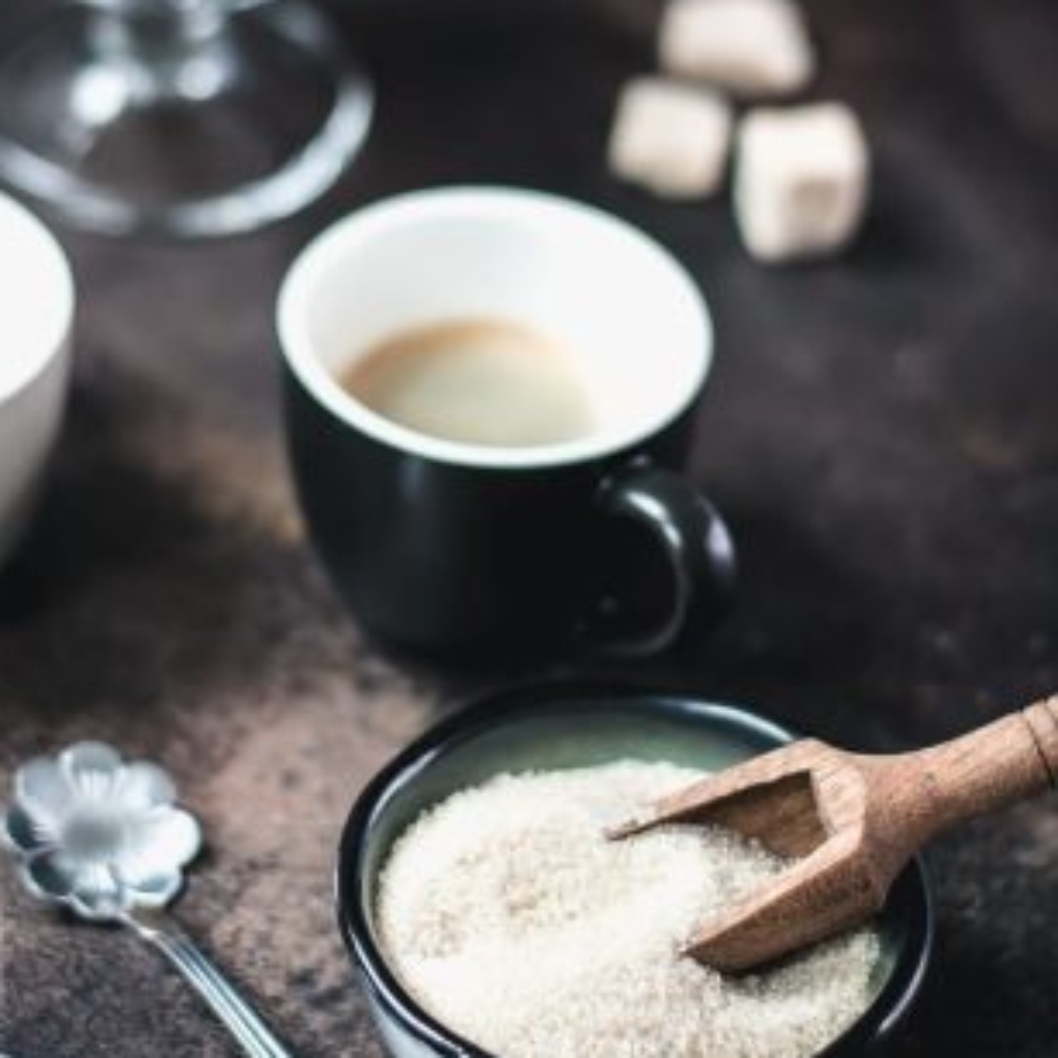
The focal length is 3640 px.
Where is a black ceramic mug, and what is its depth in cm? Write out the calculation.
Pixel: (497, 497)
Opposite edges: (391, 201), (642, 653)
Size in pixels = √((642 - 391)² + (653 - 201)²) = 517 px
True size ≈ 7.4 cm
Depth = focal length × true size / size in pixels = 3640 × 7.4 / 517 = 52.1 cm
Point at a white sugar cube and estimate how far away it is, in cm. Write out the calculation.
Pixel: (735, 36)
Opposite edges: (663, 18), (815, 60)
Size in pixels = √((815 - 663)² + (60 - 18)²) = 158 px
True size ≈ 2.8 cm
Depth = focal length × true size / size in pixels = 3640 × 2.8 / 158 = 64.5 cm
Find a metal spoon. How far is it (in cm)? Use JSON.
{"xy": [139, 866], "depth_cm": 49.8}
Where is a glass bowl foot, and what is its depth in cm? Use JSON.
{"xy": [174, 118], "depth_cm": 64.5}
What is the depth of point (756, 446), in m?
0.584
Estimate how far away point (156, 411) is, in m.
0.582
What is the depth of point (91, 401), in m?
0.582
